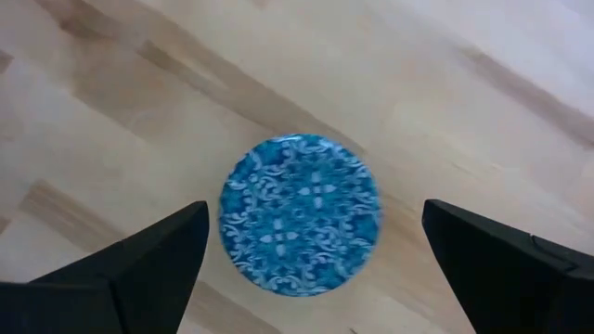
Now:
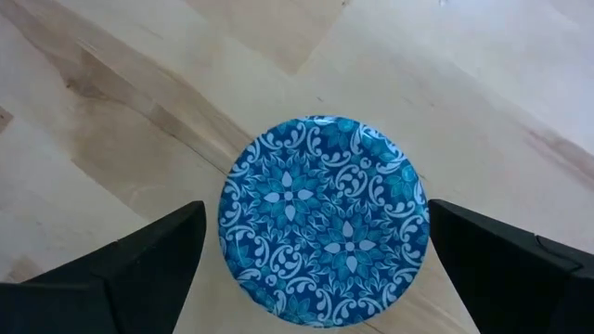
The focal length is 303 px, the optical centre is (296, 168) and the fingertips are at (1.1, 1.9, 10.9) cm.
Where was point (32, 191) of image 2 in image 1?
[37, 123]
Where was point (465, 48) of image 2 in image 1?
out of view
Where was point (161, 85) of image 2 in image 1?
[148, 23]
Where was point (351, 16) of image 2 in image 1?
out of view
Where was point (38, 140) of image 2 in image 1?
[38, 78]
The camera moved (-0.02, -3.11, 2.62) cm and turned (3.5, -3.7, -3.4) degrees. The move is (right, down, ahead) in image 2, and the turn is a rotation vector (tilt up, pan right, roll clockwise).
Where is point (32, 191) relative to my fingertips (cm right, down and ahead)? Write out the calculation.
In image 1: (37, 123)
Lens distortion: small
Corrected for the turn = (37, 123) rotated by (-3.5, 3.7, 3.4) degrees = (73, 130)
Parallax in y = 130 − 191 = -61 px
Pixels from centre = 130 − 168 = -38 px
Depth = (focal length × move down − pixels from centre × move ahead) / parallax = (303 × (-3.11) − (-38) × 2.62) / (-61) = (-942.33 − (-99.56)) / (-61) = -842.77 / (-61) = 13.8 cm
Right of the camera ≈ -12.2 cm
Down from the camera ≈ 1.1 cm
From the fingertips = (right, down, depth) − fingertips = (-12.2, 1.1, 13.8) − (1.1, 1.9, 10.9) = (-13.3, -0.8, 2.9) cm
Between the fingers? no
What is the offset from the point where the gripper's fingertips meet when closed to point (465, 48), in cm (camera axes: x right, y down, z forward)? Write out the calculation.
In image 1: out of view, so can't triangulate
Depth ≈ 12.9 cm
Right of the camera = (x − centre x) × depth / focal length = (465 − 296) × 12.9 / 303 = 7.2 cm
Down from the camera = (y − centre y) × depth / focal length = (48 − 168) × 12.9 / 303 = -5.1 cm
From the fingertips = (right, down, depth) − fingertips = (7.2, -5.1, 12.9) − (1.1, 1.9, 10.9) = (6.1, -7.0, 2.0) cm
Between the fingers? no
